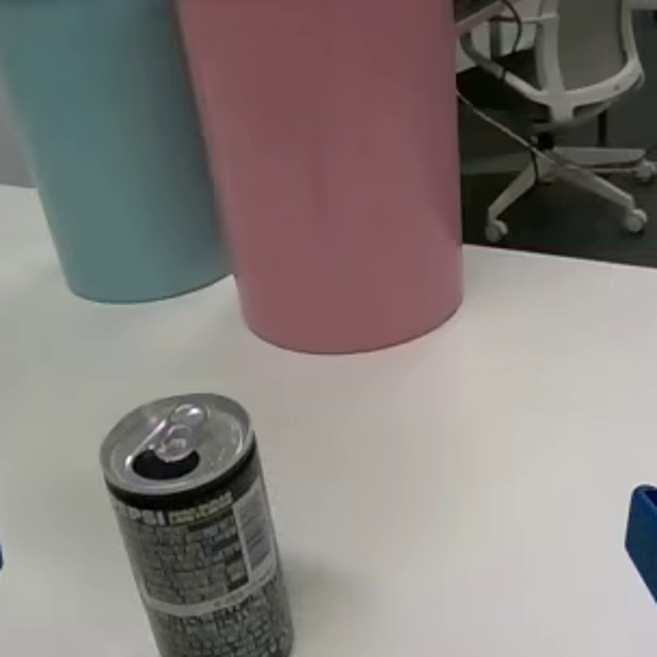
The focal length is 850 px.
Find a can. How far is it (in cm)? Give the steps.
Position in the image: (189, 498)
Opposite edges: (132, 567), (271, 527)
Span in the image = √((271 − 132)² + (567 − 527)²) = 145 px
True span ≈ 4.9 cm
Distance from the camera = focal length × true span / span in the image = 850 × 4.9 / 145 = 28.7 cm
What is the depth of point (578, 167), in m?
2.629
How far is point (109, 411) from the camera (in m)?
0.492
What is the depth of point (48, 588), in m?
0.372
